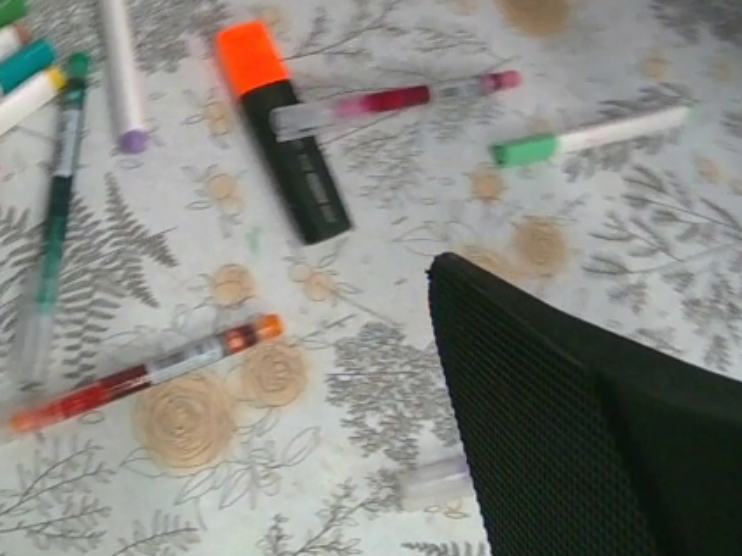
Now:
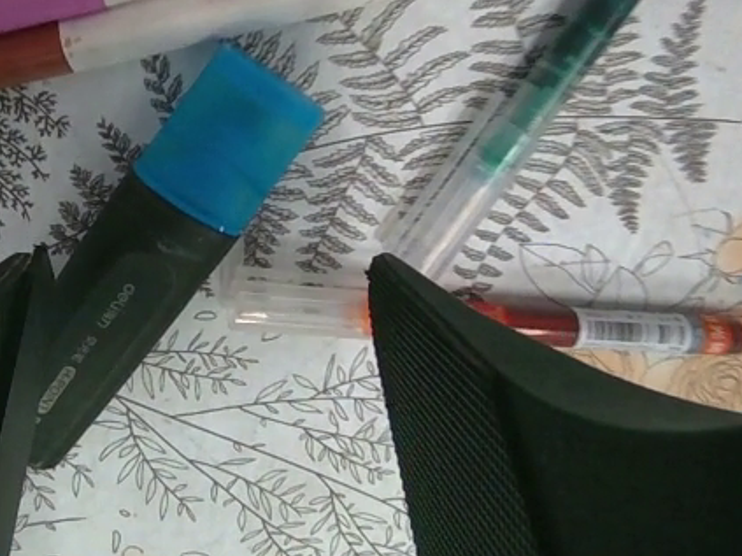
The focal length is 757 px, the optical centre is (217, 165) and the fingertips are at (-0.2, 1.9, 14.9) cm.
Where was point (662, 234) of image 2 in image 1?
[175, 301]
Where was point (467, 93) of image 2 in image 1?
[17, 279]
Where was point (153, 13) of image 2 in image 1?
out of view
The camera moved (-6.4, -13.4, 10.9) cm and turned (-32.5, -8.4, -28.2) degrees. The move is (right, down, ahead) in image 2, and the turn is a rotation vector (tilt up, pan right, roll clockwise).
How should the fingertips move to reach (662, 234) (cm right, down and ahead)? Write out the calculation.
Match in image 1: (175, 301)
Lens distortion: small
With the camera's turn undone = (175, 301) rotated by (32.5, 8.4, 28.2) degrees = (334, -138)
Parallax in y = -138 - 234 = -372 px
Pixels from centre = -138 - 165 = -303 px
Depth = (focal length * move down - pixels from centre * move ahead) / parallax = (757 * (-13.4) - (-303) * 10.9) / (-372) = (-10143.8 - (-3302.7)) / (-372) = -6841.1 / (-372) = 18.4 cm
Right of the camera = (x - centre x) * depth / focal length = (662 - 217) * 18.4 / 757 = 10.8 cm
Down from the camera = (y - centre y) * depth / focal length = (234 - 165) * 18.4 / 757 = 1.7 cm
From the fingertips = (right, down, depth) - fingertips = (10.8, 1.7, 18.4) - (-0.2, 1.9, 14.9) = (11.0, -0.2, 3.5) cm
Would closing now pinch that exact spot? no
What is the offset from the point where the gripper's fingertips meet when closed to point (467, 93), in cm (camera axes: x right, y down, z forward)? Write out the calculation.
Match in image 1: (17, 279)
Lens distortion: small
With the camera's turn undone = (17, 279) rotated by (32.5, 8.4, 28.2) degrees = (195, -244)
Parallax in y = -244 - 93 = -337 px
Pixels from centre = -244 - 165 = -409 px
Depth = (focal length * move down - pixels from centre * move ahead) / parallax = (757 * (-13.4) - (-409) * 10.9) / (-337) = (-10143.8 - (-4458.1)) / (-337) = -5685.7 / (-337) = 16.9 cm
Right of the camera = (x - centre x) * depth / focal length = (467 - 217) * 16.9 / 757 = 5.6 cm
Down from the camera = (y - centre y) * depth / focal length = (93 - 165) * 16.9 / 757 = -1.6 cm
From the fingertips = (right, down, depth) - fingertips = (5.6, -1.6, 16.9) - (-0.2, 1.9, 14.9) = (5.8, -3.5, 2.0) cm
Would closing now pinch that exact spot? no
